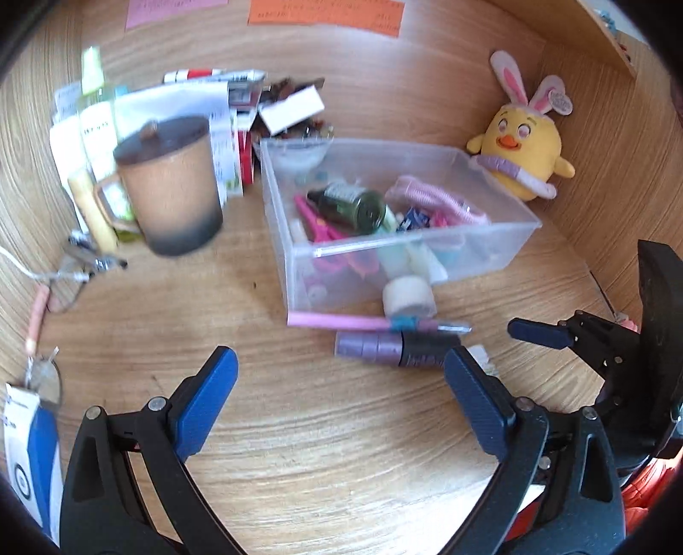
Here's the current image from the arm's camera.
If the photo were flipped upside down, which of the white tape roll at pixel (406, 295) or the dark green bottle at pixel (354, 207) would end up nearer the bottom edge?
the dark green bottle
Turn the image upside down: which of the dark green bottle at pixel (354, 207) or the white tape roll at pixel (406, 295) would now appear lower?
the dark green bottle
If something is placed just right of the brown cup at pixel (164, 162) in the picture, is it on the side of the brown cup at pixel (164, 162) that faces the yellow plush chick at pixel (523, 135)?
yes
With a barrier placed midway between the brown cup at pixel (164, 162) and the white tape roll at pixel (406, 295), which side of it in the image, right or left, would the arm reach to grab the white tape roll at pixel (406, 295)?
right
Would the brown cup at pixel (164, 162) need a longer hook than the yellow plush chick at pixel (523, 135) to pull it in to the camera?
no
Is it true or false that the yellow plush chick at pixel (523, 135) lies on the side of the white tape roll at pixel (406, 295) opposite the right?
false
